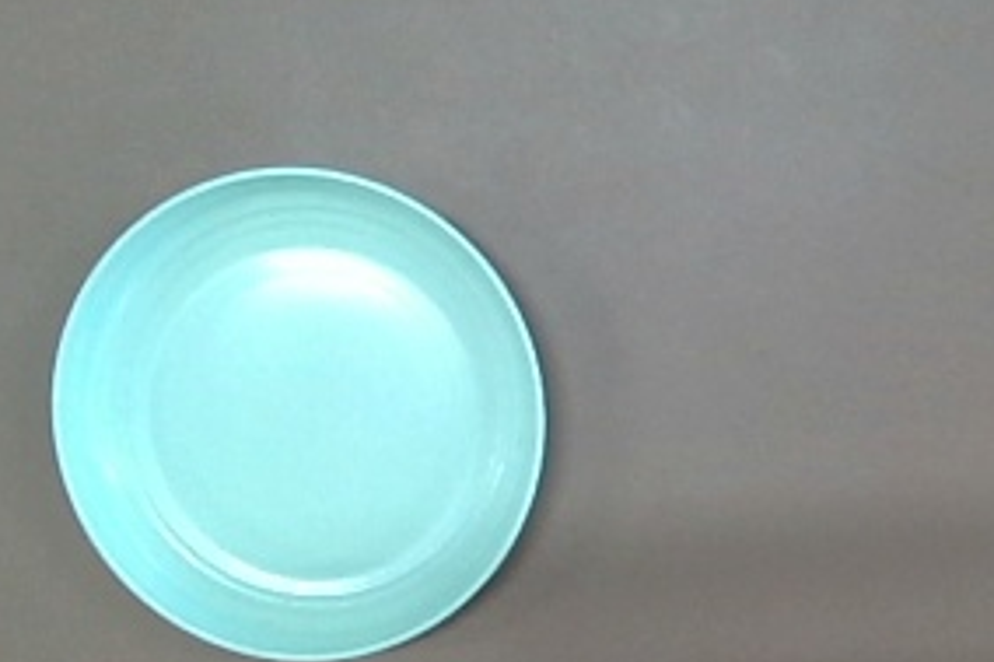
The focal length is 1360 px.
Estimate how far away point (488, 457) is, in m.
0.557
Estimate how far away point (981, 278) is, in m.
0.548
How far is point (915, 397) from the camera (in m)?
0.556
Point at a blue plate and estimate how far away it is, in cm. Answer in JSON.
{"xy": [295, 394], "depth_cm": 56.3}
